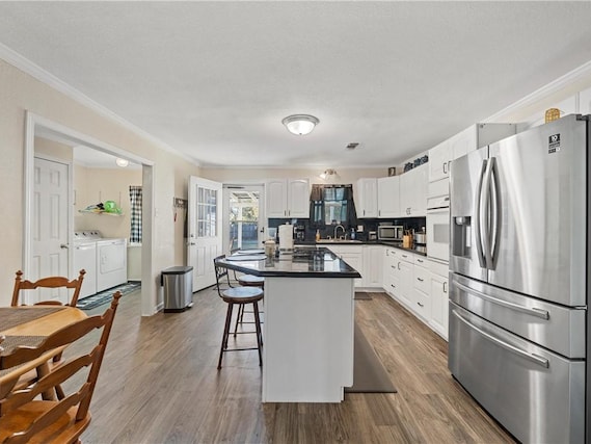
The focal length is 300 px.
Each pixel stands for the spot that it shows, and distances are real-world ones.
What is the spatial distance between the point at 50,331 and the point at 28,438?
0.52 metres

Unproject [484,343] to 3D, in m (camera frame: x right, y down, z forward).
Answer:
(1.28, 0.82, 2.03)

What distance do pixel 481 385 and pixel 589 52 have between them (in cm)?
233

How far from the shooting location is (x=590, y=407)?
149cm

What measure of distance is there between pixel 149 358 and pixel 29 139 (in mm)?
2051

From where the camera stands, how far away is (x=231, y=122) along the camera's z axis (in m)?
3.44

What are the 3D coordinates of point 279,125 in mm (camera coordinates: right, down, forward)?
(-180, -1120, 3514)

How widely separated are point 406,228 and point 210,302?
380cm

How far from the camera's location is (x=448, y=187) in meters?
3.08

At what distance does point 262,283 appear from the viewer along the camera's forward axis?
3243 mm

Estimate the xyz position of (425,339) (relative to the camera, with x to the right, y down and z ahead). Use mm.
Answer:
(1438, 1299, 3332)

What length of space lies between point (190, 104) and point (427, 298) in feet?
11.2

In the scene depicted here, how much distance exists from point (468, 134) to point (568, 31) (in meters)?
1.01

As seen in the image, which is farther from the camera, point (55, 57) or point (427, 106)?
point (427, 106)

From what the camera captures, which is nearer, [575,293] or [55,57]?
[575,293]

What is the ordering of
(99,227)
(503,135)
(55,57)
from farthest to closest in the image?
1. (99,227)
2. (503,135)
3. (55,57)

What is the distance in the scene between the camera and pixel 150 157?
4.09m

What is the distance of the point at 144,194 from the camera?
4151 millimetres

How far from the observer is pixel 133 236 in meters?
6.17

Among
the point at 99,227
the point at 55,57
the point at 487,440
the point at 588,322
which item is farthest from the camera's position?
the point at 99,227

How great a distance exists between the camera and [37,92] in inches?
91.4

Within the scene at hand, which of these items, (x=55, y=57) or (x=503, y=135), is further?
(x=503, y=135)

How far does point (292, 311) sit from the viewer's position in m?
2.18
